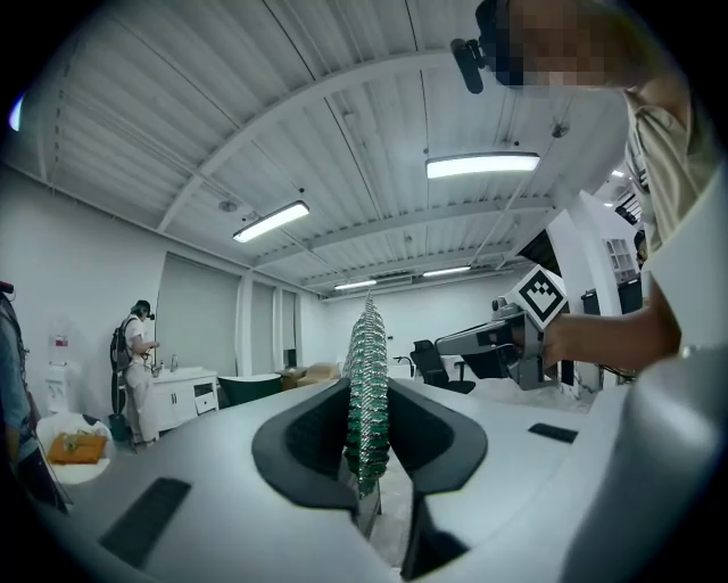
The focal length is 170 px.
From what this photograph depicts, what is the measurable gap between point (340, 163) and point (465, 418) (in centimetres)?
202.6

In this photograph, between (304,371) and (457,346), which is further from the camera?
(304,371)

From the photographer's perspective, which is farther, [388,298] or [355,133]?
[388,298]

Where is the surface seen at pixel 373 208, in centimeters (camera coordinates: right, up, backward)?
(14.2, 119.6, -227.0)

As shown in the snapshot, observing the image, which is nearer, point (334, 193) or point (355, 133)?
point (355, 133)

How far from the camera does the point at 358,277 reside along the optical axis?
4376 mm

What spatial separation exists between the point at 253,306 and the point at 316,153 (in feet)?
10.815

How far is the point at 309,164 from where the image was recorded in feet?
4.795

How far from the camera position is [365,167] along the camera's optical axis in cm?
158.4

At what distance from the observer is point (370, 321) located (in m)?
0.101

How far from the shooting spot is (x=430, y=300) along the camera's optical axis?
479.4 cm

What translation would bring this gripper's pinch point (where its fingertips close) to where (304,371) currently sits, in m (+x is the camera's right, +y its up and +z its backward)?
(-1.285, -1.630, -3.302)

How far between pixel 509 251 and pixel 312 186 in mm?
4243

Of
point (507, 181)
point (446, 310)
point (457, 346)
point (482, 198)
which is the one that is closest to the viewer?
point (457, 346)

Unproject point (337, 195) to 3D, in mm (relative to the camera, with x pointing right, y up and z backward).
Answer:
(-326, 1227, -1952)

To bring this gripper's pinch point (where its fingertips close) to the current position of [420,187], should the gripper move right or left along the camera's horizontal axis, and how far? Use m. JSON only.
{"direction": "right", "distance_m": 0.698}

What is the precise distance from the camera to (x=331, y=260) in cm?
372.0

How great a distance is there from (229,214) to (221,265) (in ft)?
4.160

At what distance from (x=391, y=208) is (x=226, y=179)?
6.889 ft

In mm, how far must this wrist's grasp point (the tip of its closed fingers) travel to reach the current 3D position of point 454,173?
1891

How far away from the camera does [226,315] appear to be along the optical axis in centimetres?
277.3

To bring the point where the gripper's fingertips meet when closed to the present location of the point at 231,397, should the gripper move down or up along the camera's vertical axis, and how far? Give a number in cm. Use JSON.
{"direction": "down", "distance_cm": 159.6}

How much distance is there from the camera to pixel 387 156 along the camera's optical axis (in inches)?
57.31

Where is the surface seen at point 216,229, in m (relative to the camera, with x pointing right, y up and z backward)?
(-2.282, 1.003, -2.099)

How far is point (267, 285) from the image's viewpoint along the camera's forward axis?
12.832 feet

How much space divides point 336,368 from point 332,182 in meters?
3.289

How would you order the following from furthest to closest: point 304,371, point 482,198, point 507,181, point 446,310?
point 446,310, point 304,371, point 482,198, point 507,181
